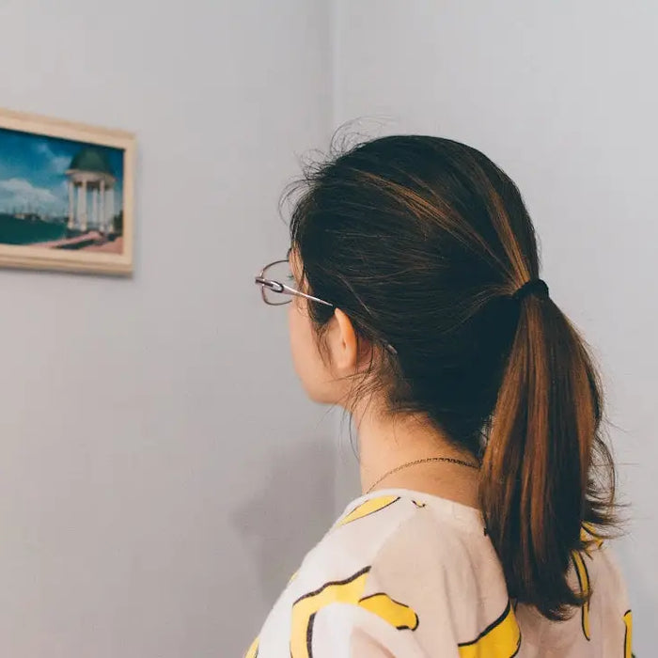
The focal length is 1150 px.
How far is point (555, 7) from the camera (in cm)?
135.7
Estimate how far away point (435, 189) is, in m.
0.968
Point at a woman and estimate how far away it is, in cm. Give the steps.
Pixel: (446, 421)
Edge pixels: (394, 139), (488, 654)
Apparent span = √((488 − 394)² + (654 − 139)²) = 524 px
Physical span ≈ 44.1 cm
Depth = focal length × physical span ÷ apparent span = 1150 × 44.1 ÷ 524 = 96.8 cm
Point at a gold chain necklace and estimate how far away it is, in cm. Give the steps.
Pixel: (421, 462)
Edge pixels: (366, 492), (478, 465)
Apparent span = √((478 − 366)² + (492 − 465)²) = 115 px
Physical span ≈ 10.0 cm
Depth = focal length × physical span ÷ apparent span = 1150 × 10.0 ÷ 115 = 100.0 cm
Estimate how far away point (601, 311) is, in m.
1.299
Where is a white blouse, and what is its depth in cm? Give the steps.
Pixel: (431, 593)
Edge pixels: (290, 582), (629, 610)
Apparent span = √((629 − 290)² + (610 − 582)²) = 340 px
Physical span ≈ 26.6 cm
Depth = focal length × physical span ÷ apparent span = 1150 × 26.6 ÷ 340 = 90.0 cm
